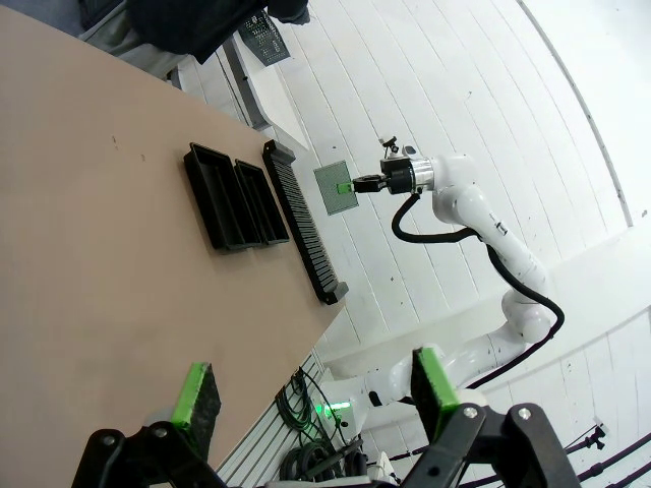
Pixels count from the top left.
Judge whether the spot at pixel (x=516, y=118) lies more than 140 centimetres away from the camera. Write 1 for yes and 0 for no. 1
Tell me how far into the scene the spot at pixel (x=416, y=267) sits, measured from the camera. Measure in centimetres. 206.9
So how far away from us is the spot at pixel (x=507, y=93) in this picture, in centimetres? 190.7
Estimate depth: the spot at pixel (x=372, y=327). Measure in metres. 2.136
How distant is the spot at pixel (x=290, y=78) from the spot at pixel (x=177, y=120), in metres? 1.847
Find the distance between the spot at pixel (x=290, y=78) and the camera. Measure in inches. 87.3
